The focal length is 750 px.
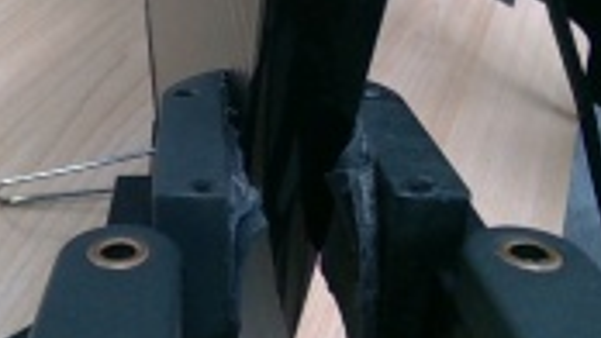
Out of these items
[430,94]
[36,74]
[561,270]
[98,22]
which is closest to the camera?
[561,270]

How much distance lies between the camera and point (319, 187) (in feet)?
0.313

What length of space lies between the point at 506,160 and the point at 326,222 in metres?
0.391

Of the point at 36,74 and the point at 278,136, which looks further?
the point at 36,74

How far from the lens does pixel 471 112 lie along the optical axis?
0.489 meters

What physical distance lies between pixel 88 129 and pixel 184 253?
0.921 feet

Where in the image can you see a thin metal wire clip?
[63,177]

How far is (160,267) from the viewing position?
0.072 metres

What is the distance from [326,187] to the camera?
0.312 feet

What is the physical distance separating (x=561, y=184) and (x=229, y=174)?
0.425 metres

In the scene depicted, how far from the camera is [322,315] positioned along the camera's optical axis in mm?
338

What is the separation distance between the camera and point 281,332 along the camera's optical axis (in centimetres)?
11.5

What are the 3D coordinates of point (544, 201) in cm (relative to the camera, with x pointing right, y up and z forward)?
(13.9, -1.8, 45.9)

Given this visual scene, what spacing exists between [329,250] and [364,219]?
0.45 inches

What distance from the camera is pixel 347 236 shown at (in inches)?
3.55

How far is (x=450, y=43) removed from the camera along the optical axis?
53.1 cm

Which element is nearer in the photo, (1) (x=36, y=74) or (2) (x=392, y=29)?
(1) (x=36, y=74)

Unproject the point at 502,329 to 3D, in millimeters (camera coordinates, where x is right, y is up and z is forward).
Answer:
(17, -14, 69)
